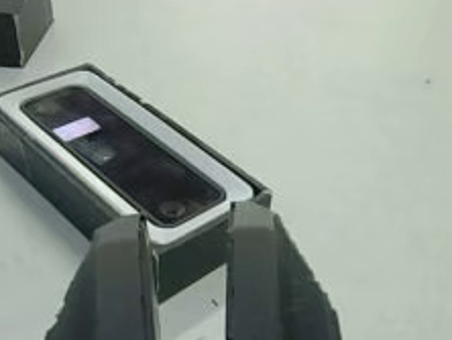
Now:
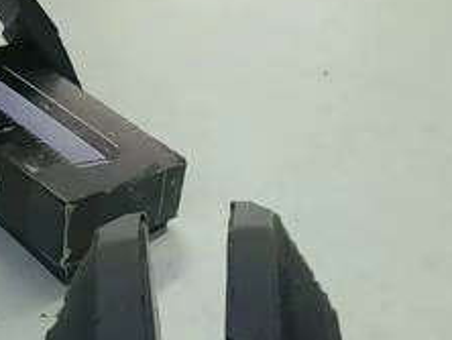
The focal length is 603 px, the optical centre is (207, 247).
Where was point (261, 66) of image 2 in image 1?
[350, 77]
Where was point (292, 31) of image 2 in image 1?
[381, 42]
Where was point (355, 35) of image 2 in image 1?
[450, 48]
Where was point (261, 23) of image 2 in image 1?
[347, 32]
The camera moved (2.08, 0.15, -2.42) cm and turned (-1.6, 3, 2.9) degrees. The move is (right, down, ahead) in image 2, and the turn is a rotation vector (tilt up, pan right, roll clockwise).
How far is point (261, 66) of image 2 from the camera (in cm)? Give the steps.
Same point in image 1: (350, 77)
Lens distortion: small
Corrected for the turn = (350, 77) rotated by (1.6, -3, -2.9) degrees = (309, 54)
Disparity in x = 309 - 261 = 48 px
Pixels from centre = 309 - 207 = 102 px
Depth = (focal length × move right - pixels from centre × move ahead) / disparity = (603 × 2.08 - 102 × (-2.42)) / 48 = (1254.24 - (-246.84)) / 48 = 1501.08 / 48 = 31.3 cm
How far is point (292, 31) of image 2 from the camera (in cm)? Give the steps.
Same point in image 1: (381, 42)
Lens distortion: small
Corrected for the turn = (381, 42) rotated by (1.6, -3, -2.9) degrees = (338, 18)
Disparity in x = 338 - 292 = 46 px
Pixels from centre = 338 - 207 = 131 px
Depth = (focal length × move right - pixels from centre × move ahead) / disparity = (603 × 2.08 - 131 × (-2.42)) / 46 = (1254.24 - (-317.02)) / 46 = 1571.26 / 46 = 34.2 cm
